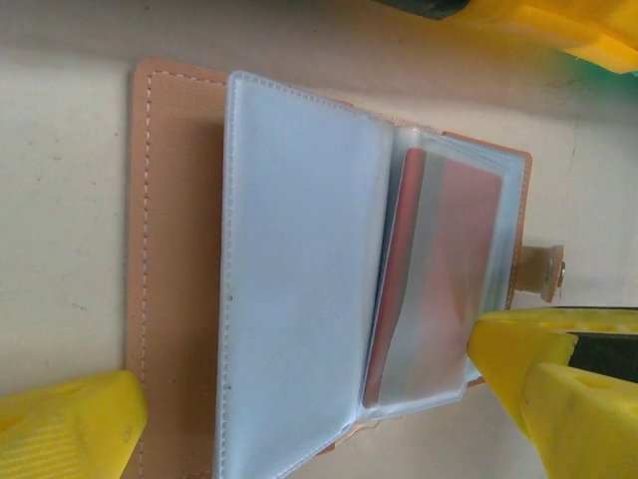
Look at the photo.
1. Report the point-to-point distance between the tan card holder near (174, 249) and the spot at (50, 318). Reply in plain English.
Close to 2.9 cm.
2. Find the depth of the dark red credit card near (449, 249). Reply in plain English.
That's 13.4 cm.
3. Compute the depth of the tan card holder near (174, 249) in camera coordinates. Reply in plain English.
It's about 9.2 cm away.
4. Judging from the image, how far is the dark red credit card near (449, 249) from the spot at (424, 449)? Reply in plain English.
Just about 8.9 cm.
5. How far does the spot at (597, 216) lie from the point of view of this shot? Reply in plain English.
Roughly 22.9 cm from the viewpoint.
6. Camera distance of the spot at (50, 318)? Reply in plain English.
It's 8.2 cm away.
